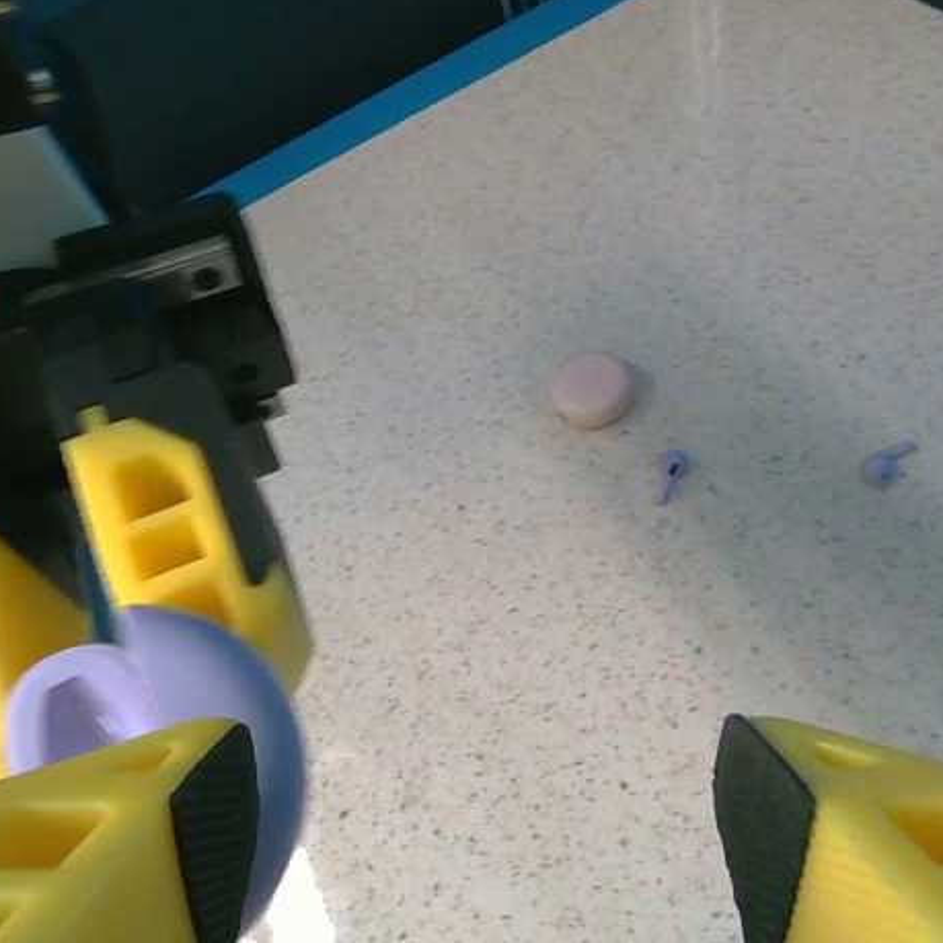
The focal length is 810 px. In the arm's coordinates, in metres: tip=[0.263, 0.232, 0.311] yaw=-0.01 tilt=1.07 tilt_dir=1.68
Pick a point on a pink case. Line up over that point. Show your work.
Pink case: pixel (594, 389)
Where the gripper would land: (647, 935)
Gap right in the image ≈ 0.005 m, ignoring height (the point only appears left of the landing spot because of the viewpoint)
Gap up in the image ≈ 0.277 m
Image right, in the arm's axes = (cos(yaw), sin(yaw)) = (cos(-0.01), sin(-0.01)) = (1.000, -0.010)
Image up, in the arm's axes = (-sin(yaw), cos(yaw)) = (0.010, 1.000)
Move = gap right × image right + gap up × image up = 0.005 × (1.000, -0.010) + 0.277 × (0.010, 1.000) = (0.008, 0.277) m
Goal = tip + move = (0.263, 0.232) + (0.008, 0.277) = (0.271, 0.509) m
Distance to move = √(0.008² + 0.277²) = 0.277 m
Lined up to begin with (within 0.02 m)? 0.277 ≥ 0.02, so no
